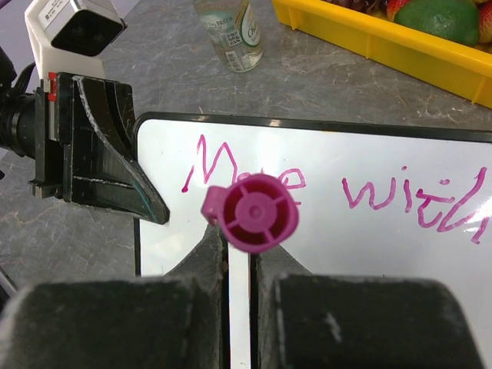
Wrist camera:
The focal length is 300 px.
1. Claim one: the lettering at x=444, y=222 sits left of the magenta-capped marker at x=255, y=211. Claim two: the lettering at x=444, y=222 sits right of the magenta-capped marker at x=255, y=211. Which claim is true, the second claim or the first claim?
the second claim
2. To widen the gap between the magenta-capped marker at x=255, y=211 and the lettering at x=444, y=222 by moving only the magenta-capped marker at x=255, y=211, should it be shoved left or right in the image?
left
